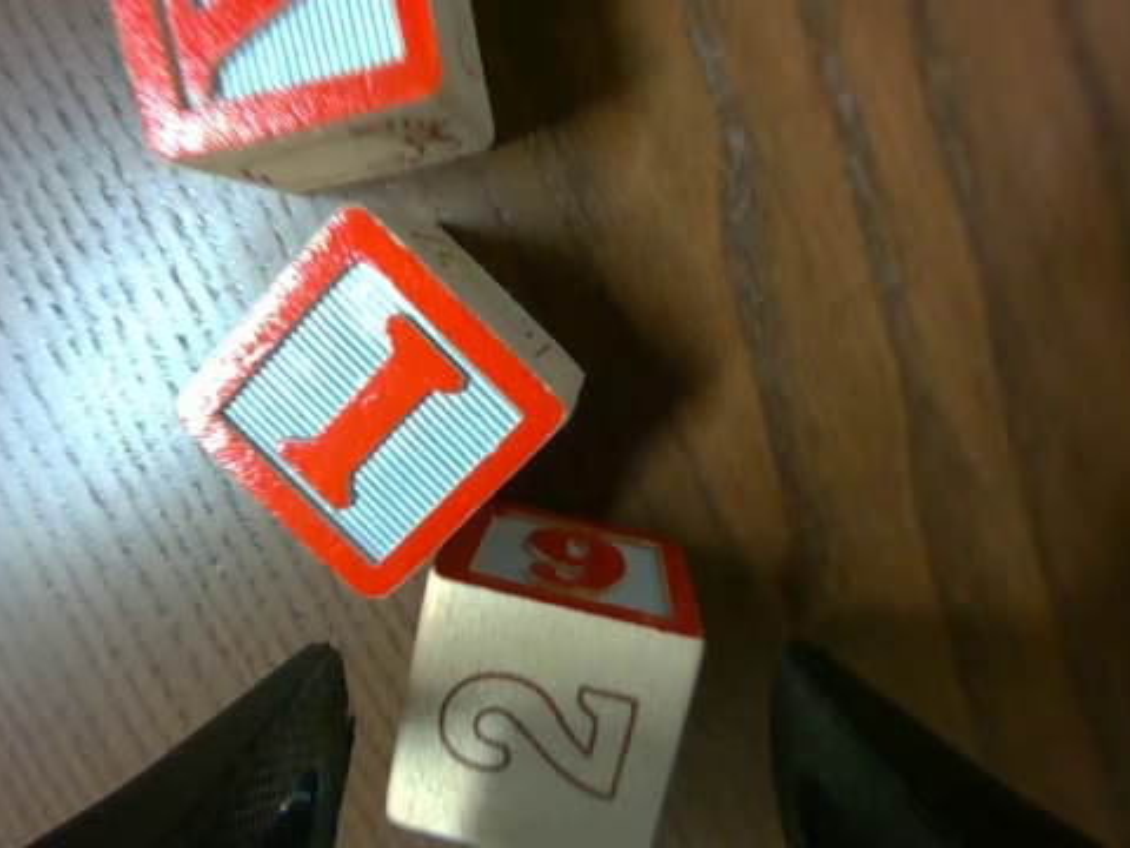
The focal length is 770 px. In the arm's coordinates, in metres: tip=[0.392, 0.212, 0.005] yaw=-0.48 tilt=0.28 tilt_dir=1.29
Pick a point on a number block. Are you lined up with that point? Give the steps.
Number block: at (307, 95)
Going straight down, the gripper lands at: (546, 701)
Offset right in the image: about -0.022 m
Offset up in the image: about 0.068 m
Image right, in the arm's axes = (cos(yaw), sin(yaw)) = (cos(-0.48), sin(-0.48)) = (0.887, -0.462)
Image up, in the arm's axes = (-sin(yaw), cos(yaw)) = (0.462, 0.887)
Move = offset right * image right + offset up * image up = -0.022 * (0.887, -0.462) + 0.068 * (0.462, 0.887) = (0.012, 0.070) m
New position = tip + move = (0.392, 0.212) + (0.012, 0.070) = (0.404, 0.282) m
Distance to move = sqrt(0.012^2 + 0.070^2) = 0.071 m
Lined up (within 0.02 m)? 0.071 >= 0.02, so no
